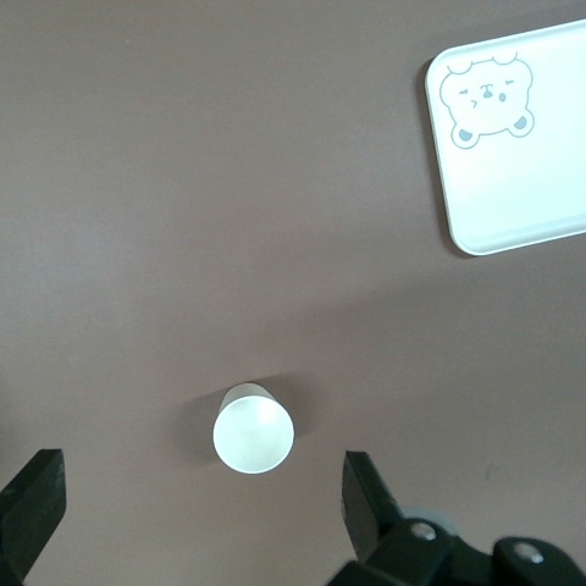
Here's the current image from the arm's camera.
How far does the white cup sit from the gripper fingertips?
Around 29.5 cm, I'd say.
